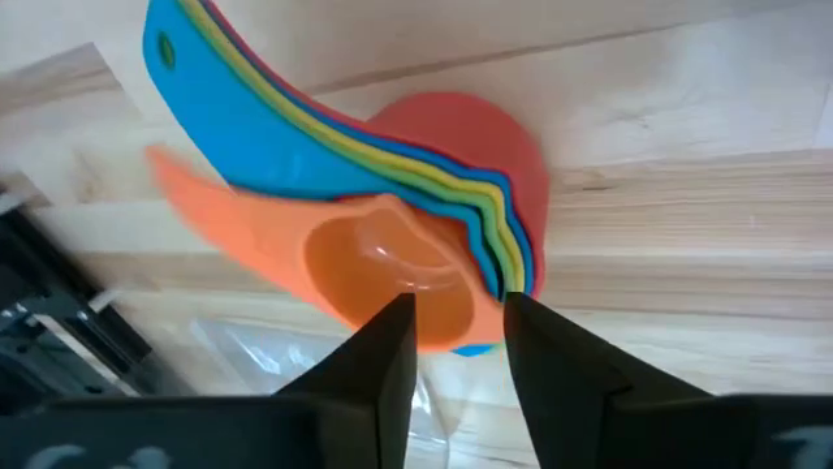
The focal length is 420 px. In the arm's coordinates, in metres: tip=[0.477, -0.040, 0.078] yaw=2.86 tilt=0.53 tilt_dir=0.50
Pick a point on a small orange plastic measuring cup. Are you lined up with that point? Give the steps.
Small orange plastic measuring cup: at (391, 267)
Where the gripper would land: (472, 283)
Gap right in the picture ≈ -0.032 m
Gap up in the picture ≈ -0.018 m, after correcting for the viewing angle (in raw pixels, the point is above the landing spot)
Picture right, in the arm's axes = (cos(yaw), sin(yaw)) = (cos(2.86), sin(2.86)) = (-0.961, 0.278)
Picture up, in the arm's axes = (-sin(yaw), cos(yaw)) = (-0.278, -0.961)
Move = gap right * picture right + gap up * picture up = -0.032 * (-0.961, 0.278) + (-0.018) * (-0.278, -0.961) = (0.036, 0.008) m
Goal = tip + move = (0.477, -0.040) + (0.036, 0.008) = (0.513, -0.032) m
Length of the move = sqrt(0.036^2 + 0.008^2) = 0.037 m
Lined up (within 0.02 m)? 0.037 >= 0.02, so no
